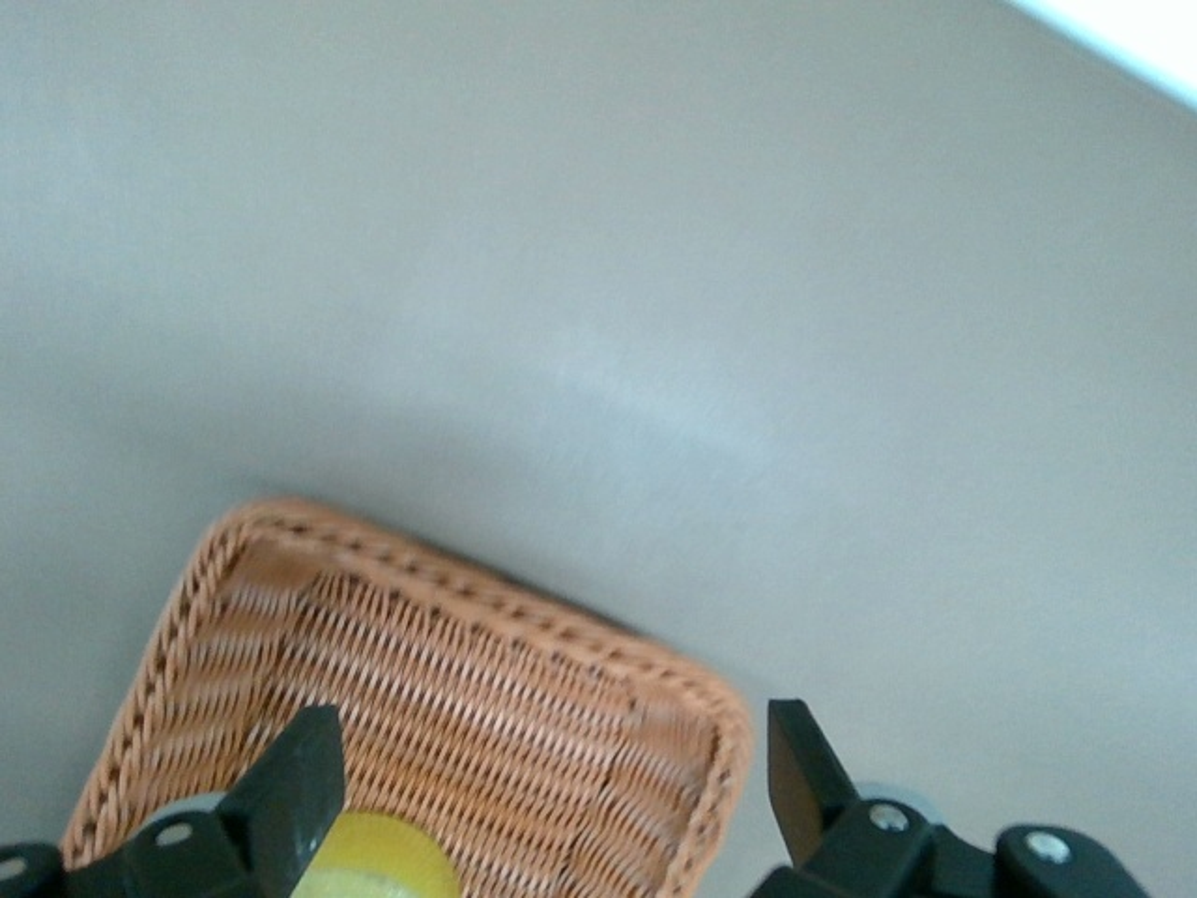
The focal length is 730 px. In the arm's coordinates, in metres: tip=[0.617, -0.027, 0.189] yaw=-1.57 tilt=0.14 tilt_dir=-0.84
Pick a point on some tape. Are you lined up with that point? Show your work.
Tape: at (374, 857)
Going straight down, the gripper lands at: (537, 566)
Offset right in the picture ≈ -0.075 m
Offset up in the picture ≈ -0.125 m
Picture right, in the arm's axes = (cos(yaw), sin(yaw)) = (cos(-1.57), sin(-1.57)) = (0.001, -1.000)
Picture up, in the arm's axes = (-sin(yaw), cos(yaw)) = (1.000, 0.001)
Move = offset right × picture right + offset up × picture up = -0.075 × (0.001, -1.000) + (-0.125) × (1.000, 0.001) = (-0.125, 0.075) m
New position = tip + move = (0.617, -0.027) + (-0.125, 0.075) = (0.492, 0.048) m
Distance to move = √((-0.125)² + 0.075²) = 0.146 m
Lined up (within 0.02 m)? 0.146 ≥ 0.02, so no
